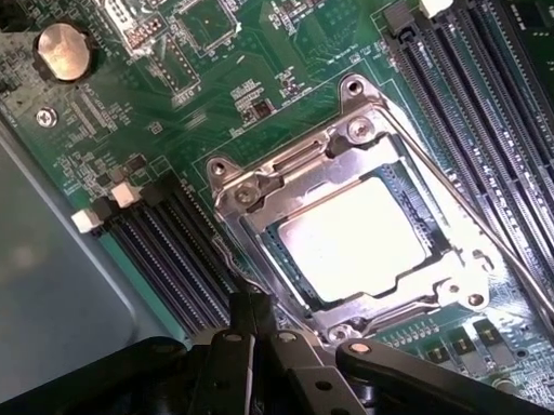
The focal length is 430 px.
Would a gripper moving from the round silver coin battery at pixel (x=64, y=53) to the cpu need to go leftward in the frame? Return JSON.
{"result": "no"}
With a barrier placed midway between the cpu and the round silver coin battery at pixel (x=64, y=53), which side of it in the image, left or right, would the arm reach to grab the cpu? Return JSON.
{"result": "right"}
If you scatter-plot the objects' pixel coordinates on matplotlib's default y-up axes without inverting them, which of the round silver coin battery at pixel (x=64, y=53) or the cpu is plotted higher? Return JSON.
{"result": "the cpu"}
